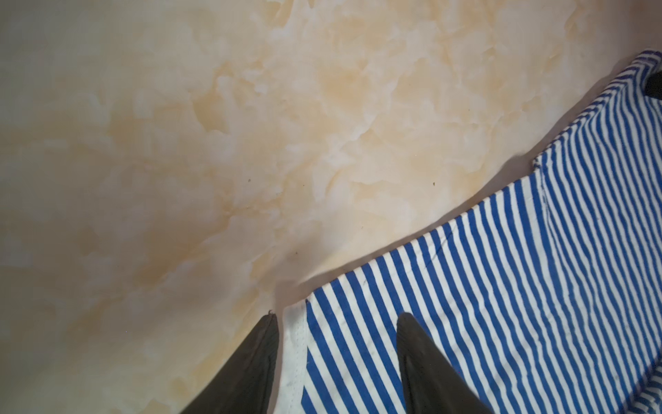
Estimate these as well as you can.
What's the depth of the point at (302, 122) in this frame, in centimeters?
13.1 cm
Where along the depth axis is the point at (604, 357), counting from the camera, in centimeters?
18.3 cm
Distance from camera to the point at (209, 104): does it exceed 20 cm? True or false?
false
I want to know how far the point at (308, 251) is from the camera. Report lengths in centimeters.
13.1 cm
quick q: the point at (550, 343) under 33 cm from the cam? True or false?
true
